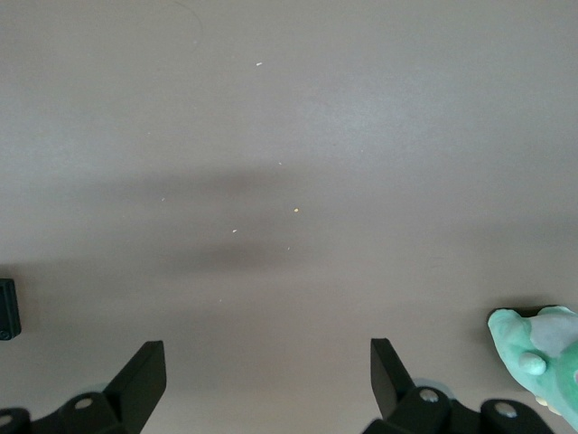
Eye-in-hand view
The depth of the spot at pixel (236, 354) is 478 mm.
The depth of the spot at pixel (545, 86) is 401 mm.
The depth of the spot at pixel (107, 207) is 444 mm.
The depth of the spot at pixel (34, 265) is 462 mm.
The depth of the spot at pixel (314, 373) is 480 mm.
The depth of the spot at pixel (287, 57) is 404 mm.
